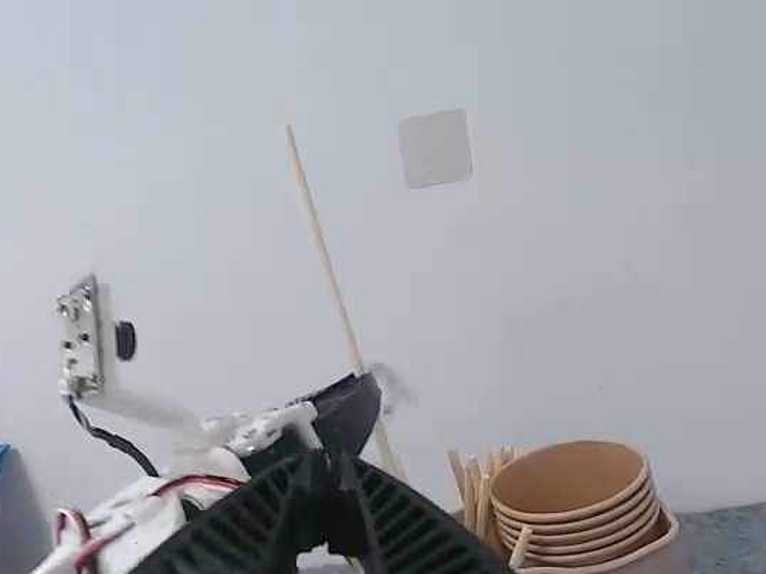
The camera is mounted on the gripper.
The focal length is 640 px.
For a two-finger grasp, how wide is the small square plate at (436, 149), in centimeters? Roughly 5.6 cm.
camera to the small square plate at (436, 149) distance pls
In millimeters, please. Roughly 509 mm.
